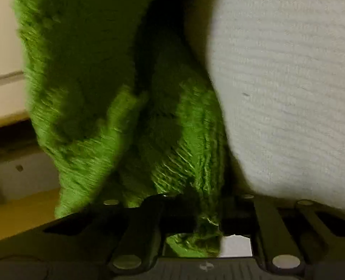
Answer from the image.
In this image, the spot at column 14, row 187 is behind the spot at column 1, row 70 by roughly 0.27 m.
The depth of the spot at column 16, row 49 is 1.71 m.
The spot at column 100, row 211 sits 0.09 m from the camera.
The distance from the camera to the spot at column 11, row 102 is 1.83 m.
